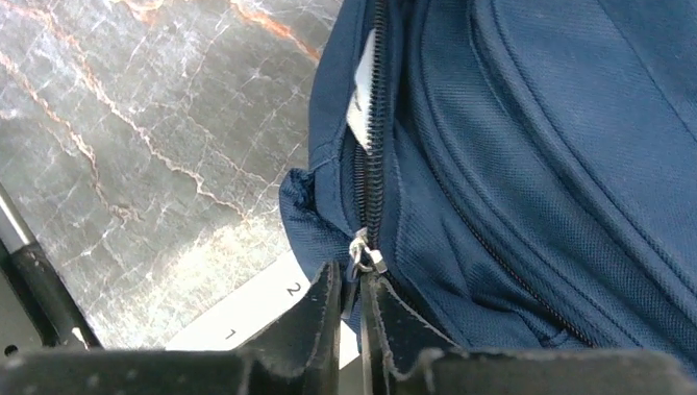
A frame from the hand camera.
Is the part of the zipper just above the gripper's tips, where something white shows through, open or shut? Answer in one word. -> Open
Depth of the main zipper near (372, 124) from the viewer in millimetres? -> approximately 153 mm
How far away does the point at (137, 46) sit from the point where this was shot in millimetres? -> approximately 226 mm
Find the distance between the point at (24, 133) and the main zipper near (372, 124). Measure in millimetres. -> approximately 180 mm
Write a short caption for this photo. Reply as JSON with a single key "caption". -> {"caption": "A gripper at the zipper pull of a navy blue fabric bag"}
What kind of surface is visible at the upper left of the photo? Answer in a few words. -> Grey marble-patterned surface with reddish-brown veins
